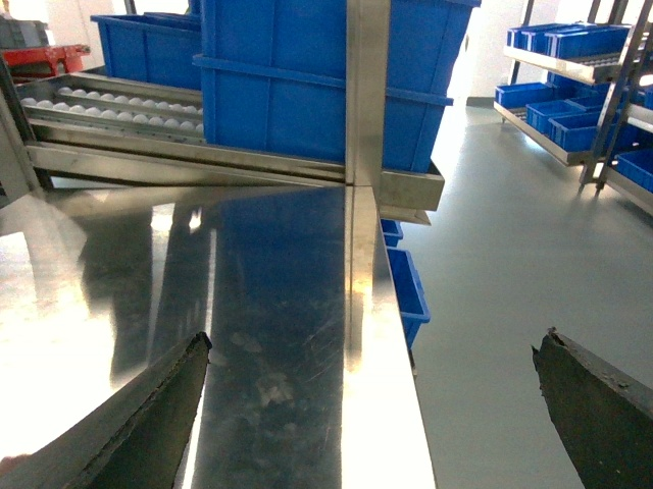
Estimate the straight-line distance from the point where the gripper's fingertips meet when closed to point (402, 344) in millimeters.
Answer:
312

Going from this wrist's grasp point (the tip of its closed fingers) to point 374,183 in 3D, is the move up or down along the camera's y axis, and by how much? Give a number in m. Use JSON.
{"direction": "up", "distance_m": 0.153}

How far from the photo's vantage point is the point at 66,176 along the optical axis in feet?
2.570

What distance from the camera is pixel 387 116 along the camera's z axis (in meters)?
0.768

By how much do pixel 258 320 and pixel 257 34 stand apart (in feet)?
1.770

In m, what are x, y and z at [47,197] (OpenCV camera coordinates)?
(-0.499, -0.102, 0.715)

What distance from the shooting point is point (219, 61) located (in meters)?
0.727

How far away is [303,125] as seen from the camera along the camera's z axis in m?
0.789

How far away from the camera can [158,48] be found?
114.0cm

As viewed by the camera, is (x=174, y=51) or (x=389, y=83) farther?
(x=174, y=51)

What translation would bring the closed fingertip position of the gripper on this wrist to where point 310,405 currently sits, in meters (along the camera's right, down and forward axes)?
(-0.027, 0.102, 0.236)

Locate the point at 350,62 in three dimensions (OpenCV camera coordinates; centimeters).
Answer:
(2.8, -30.5, 64.5)

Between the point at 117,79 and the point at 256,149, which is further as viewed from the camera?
the point at 117,79

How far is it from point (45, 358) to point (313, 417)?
256mm

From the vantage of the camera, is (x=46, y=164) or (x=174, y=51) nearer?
(x=46, y=164)

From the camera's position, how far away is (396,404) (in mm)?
339

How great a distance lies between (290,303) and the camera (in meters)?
0.458

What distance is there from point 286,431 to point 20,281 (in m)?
0.387

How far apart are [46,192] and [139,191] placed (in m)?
0.164

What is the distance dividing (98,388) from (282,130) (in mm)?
582

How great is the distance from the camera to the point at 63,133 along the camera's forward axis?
2.497ft

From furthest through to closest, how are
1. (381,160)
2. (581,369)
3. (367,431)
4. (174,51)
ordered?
1. (174,51)
2. (381,160)
3. (367,431)
4. (581,369)

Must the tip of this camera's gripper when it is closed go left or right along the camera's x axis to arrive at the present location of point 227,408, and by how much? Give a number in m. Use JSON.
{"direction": "left", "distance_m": 0.095}

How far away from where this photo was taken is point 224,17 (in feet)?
2.309

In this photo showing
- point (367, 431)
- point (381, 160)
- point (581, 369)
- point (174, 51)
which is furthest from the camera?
point (174, 51)

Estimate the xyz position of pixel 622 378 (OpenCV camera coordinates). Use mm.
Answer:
(56, 24, 78)
